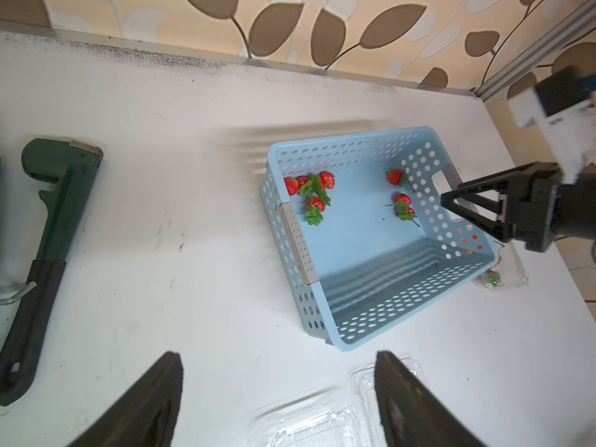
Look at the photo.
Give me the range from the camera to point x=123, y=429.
approx. 6 cm
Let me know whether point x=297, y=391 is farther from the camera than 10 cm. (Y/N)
Y
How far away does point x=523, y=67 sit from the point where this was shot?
approx. 65 cm
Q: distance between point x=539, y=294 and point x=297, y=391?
approx. 52 cm
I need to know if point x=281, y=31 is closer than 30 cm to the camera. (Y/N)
N
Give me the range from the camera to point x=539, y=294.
approx. 52 cm
